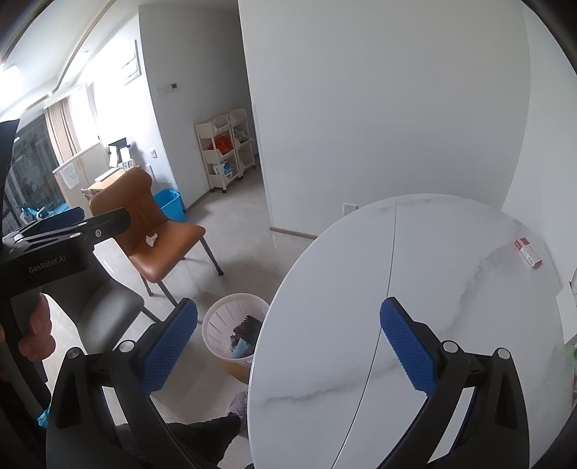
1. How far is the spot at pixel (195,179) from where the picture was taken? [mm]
The camera sees the spot at pixel (195,179) at a depth of 2279 millimetres.
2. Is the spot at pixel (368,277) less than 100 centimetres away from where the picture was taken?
yes
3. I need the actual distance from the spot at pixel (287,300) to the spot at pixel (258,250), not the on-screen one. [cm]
Measured point to point, the spot at pixel (287,300) and the spot at pixel (258,250) are 125 centimetres apart.
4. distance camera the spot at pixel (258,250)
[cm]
The distance from the camera to the spot at pixel (258,250) is 170 centimetres.
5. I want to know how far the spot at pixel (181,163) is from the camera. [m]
From the viewpoint of this photo, the spot at pixel (181,163) is 2.04 metres away.
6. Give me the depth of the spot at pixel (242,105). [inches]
The distance from the camera to the spot at pixel (242,105) is 103 inches.
